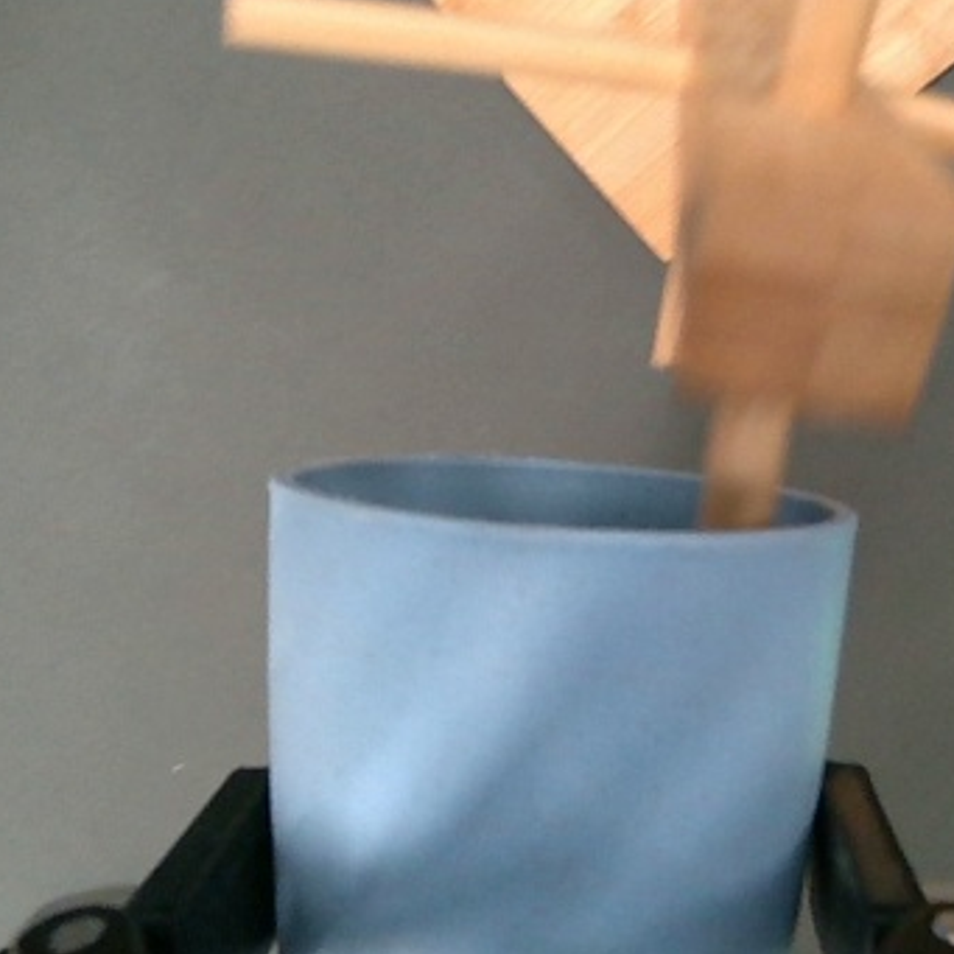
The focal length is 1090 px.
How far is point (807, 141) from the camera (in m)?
0.13
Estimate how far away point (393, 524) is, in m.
0.11
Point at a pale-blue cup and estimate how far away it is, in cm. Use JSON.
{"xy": [549, 698], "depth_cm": 10.9}
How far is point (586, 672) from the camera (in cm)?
10.9
